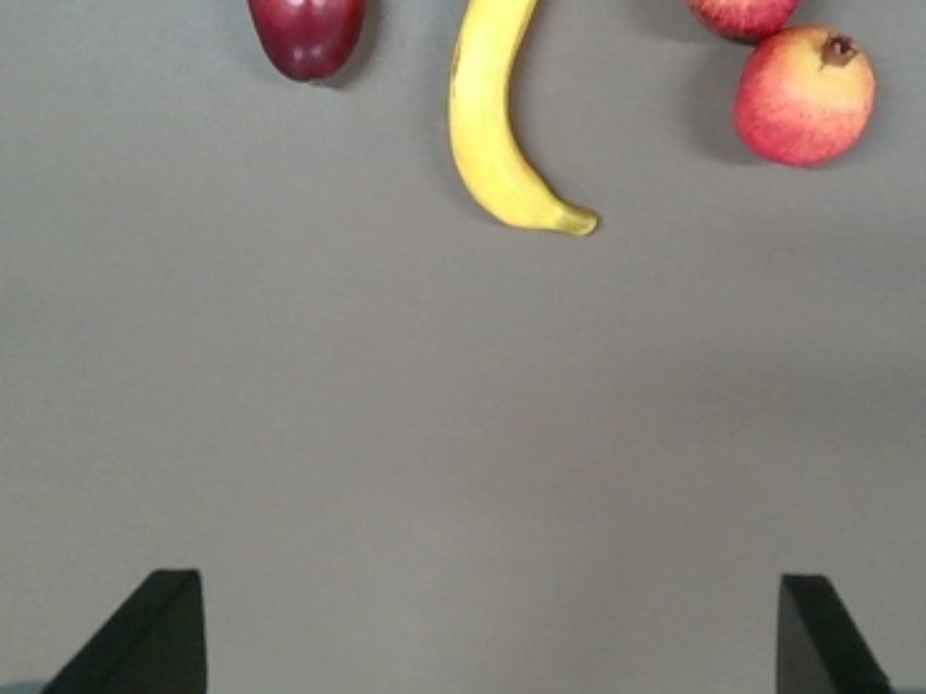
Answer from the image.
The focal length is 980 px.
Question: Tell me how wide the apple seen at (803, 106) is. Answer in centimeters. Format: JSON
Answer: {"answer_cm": 7.2}

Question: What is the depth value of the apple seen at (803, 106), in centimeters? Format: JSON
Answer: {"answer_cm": 52.8}

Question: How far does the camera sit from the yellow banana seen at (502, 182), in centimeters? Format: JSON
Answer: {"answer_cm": 58.0}

